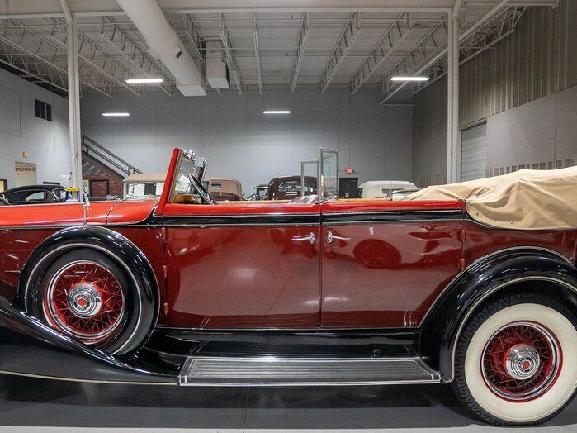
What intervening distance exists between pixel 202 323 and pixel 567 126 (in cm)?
1270

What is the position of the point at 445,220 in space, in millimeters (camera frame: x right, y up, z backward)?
(932, -28, -2731)

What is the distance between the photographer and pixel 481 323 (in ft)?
8.40

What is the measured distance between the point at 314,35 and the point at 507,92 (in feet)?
21.9

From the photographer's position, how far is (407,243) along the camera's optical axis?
2.72 metres

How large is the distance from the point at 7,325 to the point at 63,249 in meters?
0.52

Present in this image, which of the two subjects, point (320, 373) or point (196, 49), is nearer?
point (320, 373)

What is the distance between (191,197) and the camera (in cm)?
335

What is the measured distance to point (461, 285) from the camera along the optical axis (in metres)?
2.66

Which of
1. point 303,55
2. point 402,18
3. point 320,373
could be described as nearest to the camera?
point 320,373

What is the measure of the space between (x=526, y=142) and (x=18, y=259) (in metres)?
14.6

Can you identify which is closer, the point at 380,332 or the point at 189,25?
the point at 380,332

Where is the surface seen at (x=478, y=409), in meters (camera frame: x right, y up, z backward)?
(1.08, -1.11, -2.57)

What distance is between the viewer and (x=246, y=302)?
2.78 m

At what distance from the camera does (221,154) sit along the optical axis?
870 inches

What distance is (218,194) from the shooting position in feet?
30.9

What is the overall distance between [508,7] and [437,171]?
7.39 m

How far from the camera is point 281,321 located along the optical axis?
2.82 meters

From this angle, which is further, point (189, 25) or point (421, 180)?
point (421, 180)

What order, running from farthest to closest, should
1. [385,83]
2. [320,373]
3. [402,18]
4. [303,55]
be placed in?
[385,83]
[303,55]
[402,18]
[320,373]

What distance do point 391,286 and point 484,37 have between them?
53.4ft

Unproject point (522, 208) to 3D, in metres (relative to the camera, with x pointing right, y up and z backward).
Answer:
(1.36, 0.04, -2.68)
